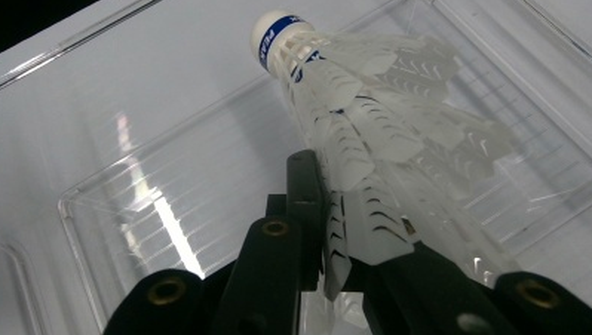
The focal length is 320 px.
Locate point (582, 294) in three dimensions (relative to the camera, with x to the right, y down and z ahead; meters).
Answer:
(0.126, 0.056, 0.142)

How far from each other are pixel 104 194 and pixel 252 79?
10.9cm

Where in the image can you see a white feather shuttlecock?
(365, 119)

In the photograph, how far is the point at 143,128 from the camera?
0.193m

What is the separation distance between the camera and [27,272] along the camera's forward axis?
0.174 m

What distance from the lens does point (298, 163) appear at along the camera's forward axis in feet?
0.319

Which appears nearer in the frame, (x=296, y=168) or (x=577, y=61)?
(x=296, y=168)

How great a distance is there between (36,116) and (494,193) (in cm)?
27.3

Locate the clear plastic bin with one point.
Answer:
(202, 177)

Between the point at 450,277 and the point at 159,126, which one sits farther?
the point at 159,126

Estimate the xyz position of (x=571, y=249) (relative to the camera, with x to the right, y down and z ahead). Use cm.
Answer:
(12.7, 3.8, 14.8)

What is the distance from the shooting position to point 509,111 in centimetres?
17.2

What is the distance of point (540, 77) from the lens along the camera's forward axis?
17.6 cm

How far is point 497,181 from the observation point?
16.1cm

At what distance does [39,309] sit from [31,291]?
0.036ft

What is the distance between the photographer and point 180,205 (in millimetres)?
175

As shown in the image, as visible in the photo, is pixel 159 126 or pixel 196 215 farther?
pixel 159 126

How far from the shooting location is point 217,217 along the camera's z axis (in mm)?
170

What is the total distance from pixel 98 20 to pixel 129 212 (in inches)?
5.66
